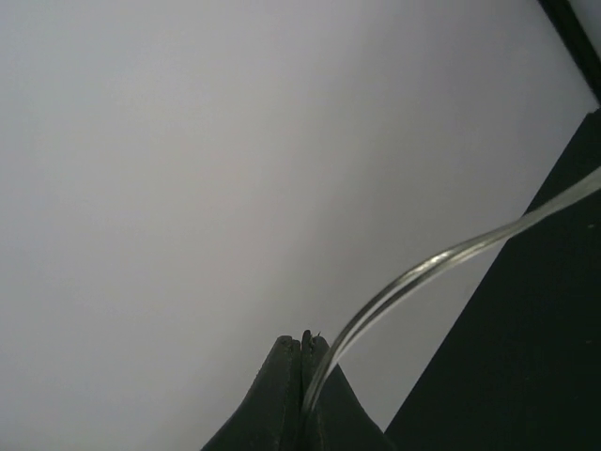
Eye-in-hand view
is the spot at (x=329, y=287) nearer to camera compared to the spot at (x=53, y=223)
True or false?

false

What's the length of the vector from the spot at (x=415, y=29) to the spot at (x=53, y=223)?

65.1 centimetres

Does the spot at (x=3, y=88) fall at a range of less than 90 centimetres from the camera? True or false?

true

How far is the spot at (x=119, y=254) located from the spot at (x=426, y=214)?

53.3 centimetres

